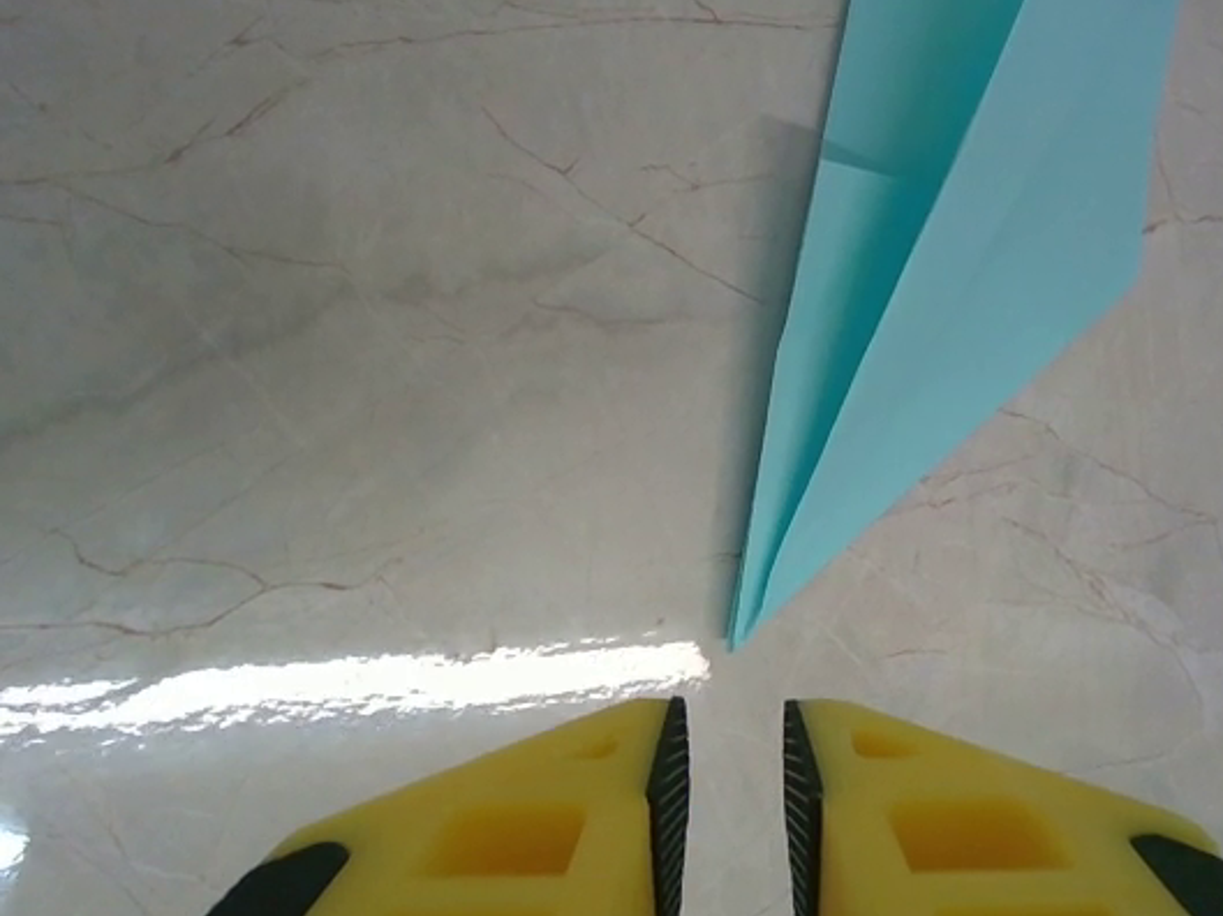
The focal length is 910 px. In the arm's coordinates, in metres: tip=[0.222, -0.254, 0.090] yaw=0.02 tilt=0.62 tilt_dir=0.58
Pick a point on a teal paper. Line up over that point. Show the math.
Teal paper: at (983, 172)
Spot straight below the gripper: (507, 556)
Gap right in the picture ≈ 0.105 m
Gap up in the picture ≈ 0.070 m
Picture right, in the arm's axes = (cos(yaw), sin(yaw)) = (cos(0.02), sin(0.02)) = (1.000, 0.020)
Picture up, in the arm's axes = (-sin(yaw), cos(yaw)) = (-0.020, 1.000)
Move = gap right × picture right + gap up × picture up = 0.105 × (1.000, 0.020) + 0.070 × (-0.020, 1.000) = (0.104, 0.072) m
Goal = tip + move = (0.222, -0.254) + (0.104, 0.072) = (0.326, -0.182) m
Length of the move = √(0.104² + 0.072²) = 0.126 m
Lined up to begin with (within 0.02 m)? 0.126 ≥ 0.02, so no
